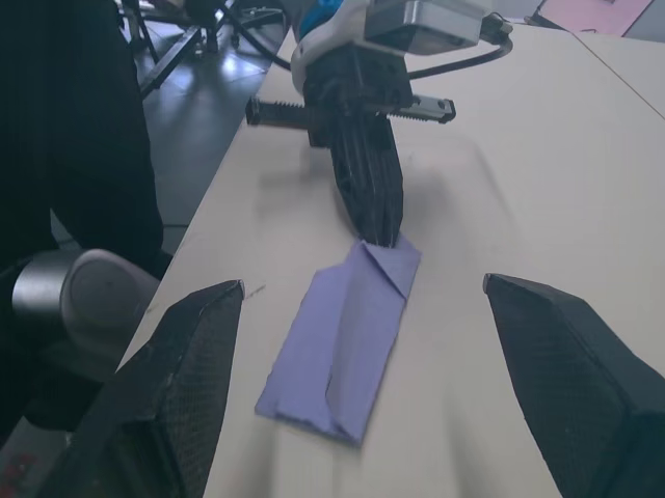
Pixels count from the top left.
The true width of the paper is 4.3 centimeters.
